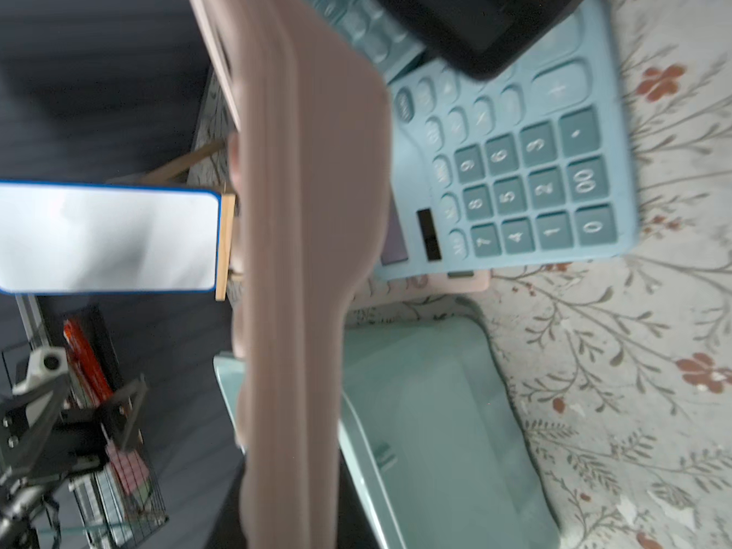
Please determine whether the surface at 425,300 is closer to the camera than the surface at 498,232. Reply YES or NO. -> NO
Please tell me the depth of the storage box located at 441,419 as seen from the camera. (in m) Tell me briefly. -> About 0.239 metres from the camera.
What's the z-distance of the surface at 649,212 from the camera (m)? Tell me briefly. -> 0.204 metres, roughly.
